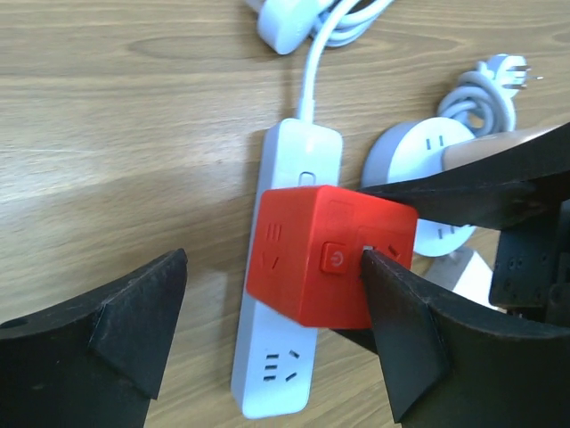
From the end effector fingertips to the round white adapter at (406, 153) it is 13.5 cm.
Centering the tool tip on the white power strip at (272, 374) calls for a sideways translation of 0.3 cm to the left.
The side offset from the fingertips to the red cube socket at (313, 231) works out to 1.6 cm to the right.
